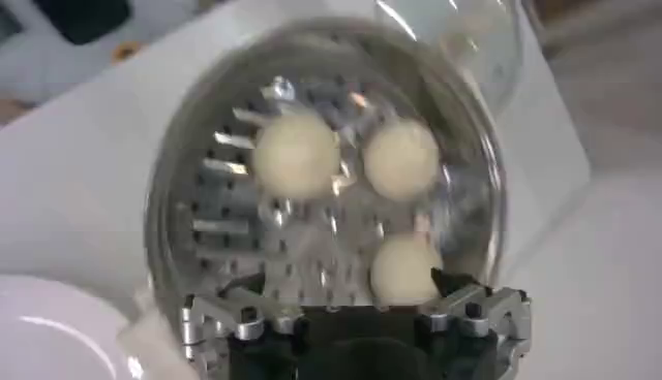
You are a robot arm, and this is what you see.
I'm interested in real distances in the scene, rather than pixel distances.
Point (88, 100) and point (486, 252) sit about 45 cm from each other.
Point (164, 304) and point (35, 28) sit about 91 cm from each other.
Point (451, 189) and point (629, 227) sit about 42 cm from each other.
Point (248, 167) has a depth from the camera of 29 cm.
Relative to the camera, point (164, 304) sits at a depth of 22 cm.
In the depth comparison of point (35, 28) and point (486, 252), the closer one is point (486, 252).
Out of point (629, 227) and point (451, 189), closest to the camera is point (451, 189).
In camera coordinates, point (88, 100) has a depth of 38 cm.
